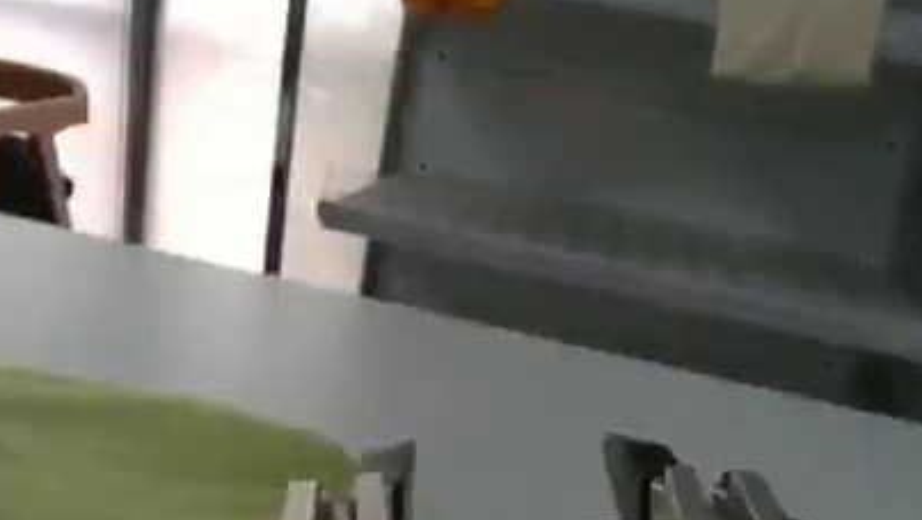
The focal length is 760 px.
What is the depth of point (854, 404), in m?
1.351
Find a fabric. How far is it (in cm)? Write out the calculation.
Location: (801, 1)
Edges: (719, 10), (878, 28)
Apparent size = sqrt((878 - 719)^2 + (28 - 10)^2) = 160 px
Real size ≈ 18.8 cm
Depth = focal length * real size / apparent size = 760 * 18.8 / 160 = 89.3 cm
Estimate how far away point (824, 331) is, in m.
1.002
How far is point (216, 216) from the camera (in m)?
1.778
